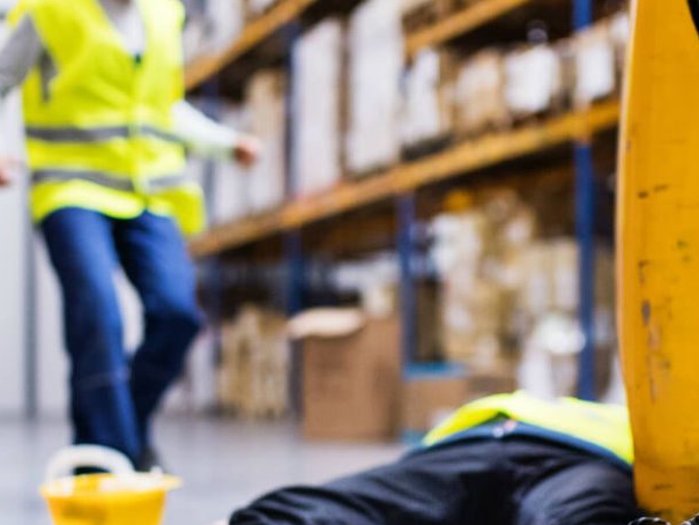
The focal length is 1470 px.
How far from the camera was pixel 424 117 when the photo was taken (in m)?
7.01

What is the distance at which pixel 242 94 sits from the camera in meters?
12.2

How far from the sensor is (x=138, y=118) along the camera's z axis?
429cm

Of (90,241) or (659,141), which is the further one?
(90,241)

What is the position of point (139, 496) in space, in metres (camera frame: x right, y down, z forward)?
(-0.40, 0.44, 2.75)

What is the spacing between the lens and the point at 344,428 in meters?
7.50

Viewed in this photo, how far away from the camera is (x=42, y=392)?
42.5 ft

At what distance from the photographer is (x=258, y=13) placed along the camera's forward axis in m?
9.50

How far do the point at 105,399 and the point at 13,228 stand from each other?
9450mm

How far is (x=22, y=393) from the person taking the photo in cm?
1295

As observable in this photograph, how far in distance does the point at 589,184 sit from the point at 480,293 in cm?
114

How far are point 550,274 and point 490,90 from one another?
0.86 metres

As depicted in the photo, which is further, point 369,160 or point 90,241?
point 369,160

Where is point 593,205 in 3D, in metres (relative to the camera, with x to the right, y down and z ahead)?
(0.92, -0.22, 5.54)

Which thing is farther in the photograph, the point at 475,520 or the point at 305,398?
the point at 305,398

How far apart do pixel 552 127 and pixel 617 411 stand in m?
3.29

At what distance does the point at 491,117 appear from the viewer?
636cm

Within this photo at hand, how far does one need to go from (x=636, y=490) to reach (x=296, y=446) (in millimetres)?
5013

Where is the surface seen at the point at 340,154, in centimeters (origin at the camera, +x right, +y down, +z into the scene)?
(-5, -60, 820)

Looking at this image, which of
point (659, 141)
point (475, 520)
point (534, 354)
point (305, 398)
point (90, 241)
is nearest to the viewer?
point (659, 141)

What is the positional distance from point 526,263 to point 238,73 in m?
5.50

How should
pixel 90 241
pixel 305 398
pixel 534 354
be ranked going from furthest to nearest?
pixel 305 398 → pixel 534 354 → pixel 90 241

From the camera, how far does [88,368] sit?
3928 millimetres
